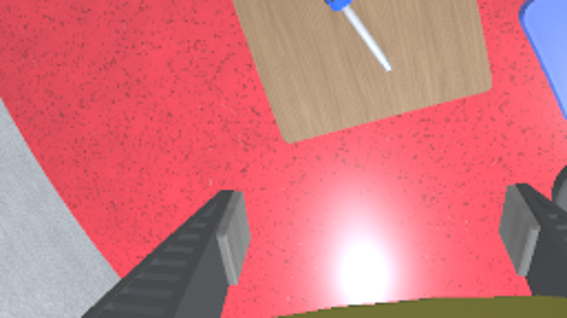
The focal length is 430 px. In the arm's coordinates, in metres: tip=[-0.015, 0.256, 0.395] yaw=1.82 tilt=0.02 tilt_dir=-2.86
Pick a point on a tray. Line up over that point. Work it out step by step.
Tray: at (559, 38)
Where the gripper would land: (357, 24)
Gap right in the image ≈ 0.203 m
Gap up in the image ≈ -0.012 m
Image right, in the arm's axes = (cos(yaw), sin(yaw)) = (cos(1.82), sin(1.82)) = (-0.247, 0.969)
Image up, in the arm's axes = (-sin(yaw), cos(yaw)) = (-0.969, -0.247)
Move = gap right × image right + gap up × image up = 0.203 × (-0.247, 0.969) + (-0.012) × (-0.969, -0.247) = (-0.039, 0.200) m
Goal = tip + move = (-0.015, 0.256) + (-0.039, 0.200) = (-0.054, 0.456) m
Length of the move = √((-0.039)² + 0.200²) = 0.204 m
Already lined up (within 0.02 m)? 0.204 ≥ 0.02, so no
